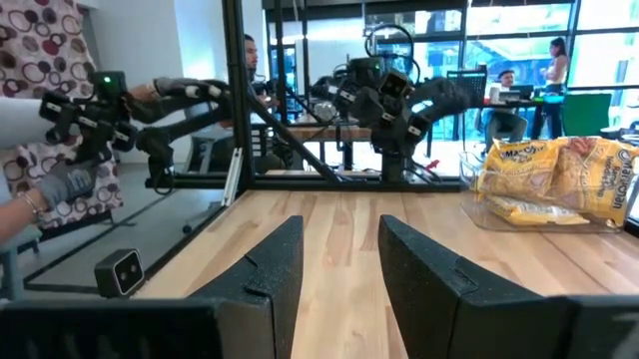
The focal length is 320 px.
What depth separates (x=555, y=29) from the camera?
3.231 m

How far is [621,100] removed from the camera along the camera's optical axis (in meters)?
3.323

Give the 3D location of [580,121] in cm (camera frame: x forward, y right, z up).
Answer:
(295.4, 242.5, 54.2)

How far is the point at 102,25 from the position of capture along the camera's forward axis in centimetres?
323.0

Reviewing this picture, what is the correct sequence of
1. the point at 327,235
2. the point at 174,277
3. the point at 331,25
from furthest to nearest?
1. the point at 331,25
2. the point at 327,235
3. the point at 174,277

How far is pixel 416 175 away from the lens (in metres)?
0.733

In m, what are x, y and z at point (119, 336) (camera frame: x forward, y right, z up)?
(0.036, -0.022, -0.017)

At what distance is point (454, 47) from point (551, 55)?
100.8 centimetres

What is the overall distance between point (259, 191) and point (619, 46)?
4.262m

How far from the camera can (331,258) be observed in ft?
1.431

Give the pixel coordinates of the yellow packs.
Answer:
[559,179]

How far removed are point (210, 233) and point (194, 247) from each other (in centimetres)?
4.7

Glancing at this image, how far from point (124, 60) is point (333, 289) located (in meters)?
3.814

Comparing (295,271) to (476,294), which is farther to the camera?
(295,271)

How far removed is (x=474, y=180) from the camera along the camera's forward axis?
21.70 inches

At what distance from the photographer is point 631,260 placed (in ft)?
1.420

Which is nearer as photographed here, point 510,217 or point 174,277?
point 174,277

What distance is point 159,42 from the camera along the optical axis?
3294 millimetres
